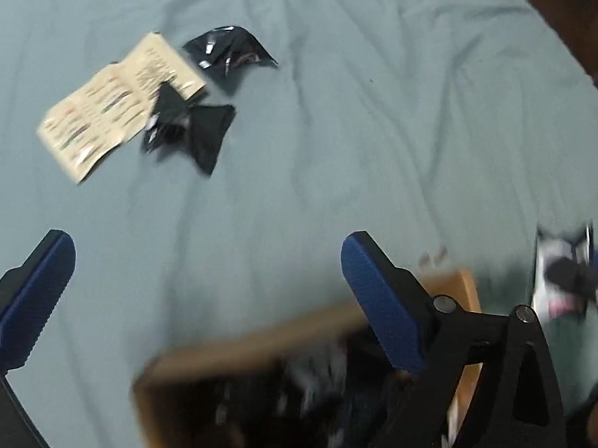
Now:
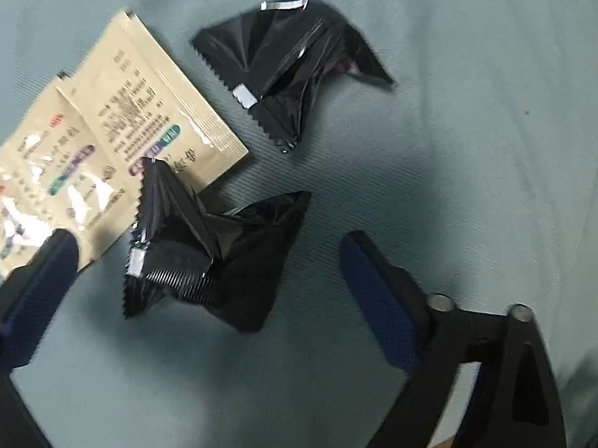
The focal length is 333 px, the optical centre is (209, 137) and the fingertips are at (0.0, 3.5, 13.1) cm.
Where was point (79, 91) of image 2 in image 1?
[124, 68]
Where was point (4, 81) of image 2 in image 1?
[75, 65]
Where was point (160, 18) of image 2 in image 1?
[169, 38]
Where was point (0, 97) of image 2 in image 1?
[72, 72]
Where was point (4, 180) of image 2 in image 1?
[73, 107]
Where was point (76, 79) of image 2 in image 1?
[123, 63]
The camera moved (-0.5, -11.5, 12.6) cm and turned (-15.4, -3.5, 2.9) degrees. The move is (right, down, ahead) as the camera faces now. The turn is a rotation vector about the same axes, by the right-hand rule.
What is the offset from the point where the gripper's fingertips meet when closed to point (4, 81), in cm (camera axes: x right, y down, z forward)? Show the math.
In image 1: (75, 65)
Lens distortion: noticeable, but triangulation still works here
With the camera's turn undone = (75, 65) rotated by (15.4, 3.5, -2.9) degrees = (80, -27)
Disparity in y = -27 - 81 = -108 px
Pixels from centre = -27 - 137 = -164 px
Depth = (focal length × move down - pixels from centre × move ahead) / disparity = (333 × (-11.5) - (-164) × 12.6) / (-108) = (-3829.5 - (-2066.4)) / (-108) = -1763.1 / (-108) = 16.3 cm
Right of the camera ≈ -11.7 cm
Down from the camera ≈ -3.2 cm
Offset = (right, down, depth) - fingertips = (-11.7, -3.2, 16.3) - (0.0, 3.5, 13.1) = (-11.7, -6.7, 3.2) cm
Is that point where the fingertips would close? no
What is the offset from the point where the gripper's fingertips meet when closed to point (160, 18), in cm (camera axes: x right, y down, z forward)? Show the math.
In image 1: (169, 38)
Lens distortion: small
With the camera's turn undone = (169, 38) rotated by (15.4, 3.5, -2.9) degrees = (178, -68)
Disparity in y = -68 - 18 = -86 px
Pixels from centre = -68 - 137 = -205 px
Depth = (focal length × move down - pixels from centre × move ahead) / disparity = (333 × (-11.5) - (-205) × 12.6) / (-86) = (-3829.5 - (-2583)) / (-86) = -1246.5 / (-86) = 14.5 cm
Right of the camera ≈ -2.2 cm
Down from the camera ≈ -5.5 cm
Offset = (right, down, depth) - fingertips = (-2.2, -5.5, 14.5) - (0.0, 3.5, 13.1) = (-2.2, -9.0, 1.4) cm
Is that point where the fingertips would close? no
